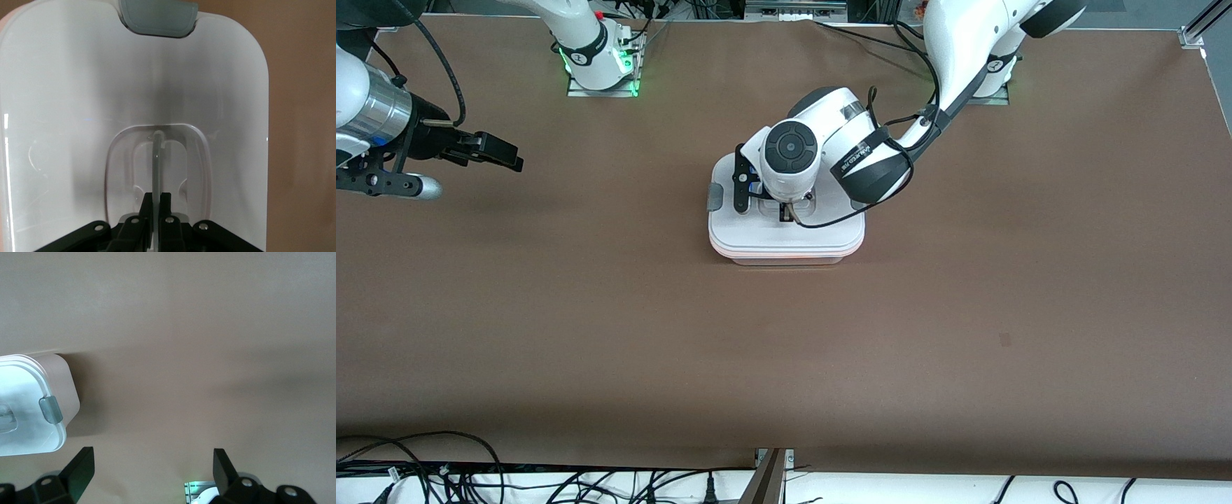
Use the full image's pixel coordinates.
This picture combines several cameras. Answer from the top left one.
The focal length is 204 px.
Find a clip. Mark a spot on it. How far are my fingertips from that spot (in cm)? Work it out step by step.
Where the fingertips would meet: pixel (156, 205), depth ~ 16.4 cm
Clip: pixel (158, 12), depth ~ 17.6 cm
Forward = object depth - fingertip depth = 17.6 - 16.4 = 1.2 cm
Right of the fingertips ~ 0.0 cm
Down from the fingertips ~ -16.3 cm
Straight-line distance = sqrt(forward**2 + right**2 + down**2) = sqrt(1.2**2 + 0.0**2 + (-16.3)**2) = 16.3 cm
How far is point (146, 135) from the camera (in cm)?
19.1
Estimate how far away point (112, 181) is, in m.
0.185
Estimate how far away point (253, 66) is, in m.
0.193
